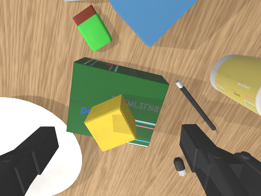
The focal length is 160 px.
<question>How much distance separates the camera from point x=246, y=127? Use centimetres. Answer in JSON.</question>
<answer>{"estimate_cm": 26.1}</answer>
<question>How much distance separates the camera from the box at x=110, y=85? Use centimetres. Answer in JSON.</question>
<answer>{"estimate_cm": 18.4}</answer>
<question>How much distance separates the camera from the pencil at x=195, y=105? Use centimetres. Answer in JSON.</question>
<answer>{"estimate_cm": 23.8}</answer>
<question>How much distance separates the camera from the plug at x=92, y=28? Use centimetres. Answer in JSON.</question>
<answer>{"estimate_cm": 19.5}</answer>
<question>How much distance separates the camera from the block at x=111, y=123? Use centimetres. Answer in JSON.</question>
<answer>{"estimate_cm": 15.6}</answer>
<question>How much distance separates the camera from the plate at x=23, y=125? Use centimetres. Answer in JSON.</question>
<answer>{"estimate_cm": 25.2}</answer>
<question>Compute the depth of point x=131, y=152 in camera coordinates. Use centimetres. Answer in JSON.</question>
<answer>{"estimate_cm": 27.8}</answer>
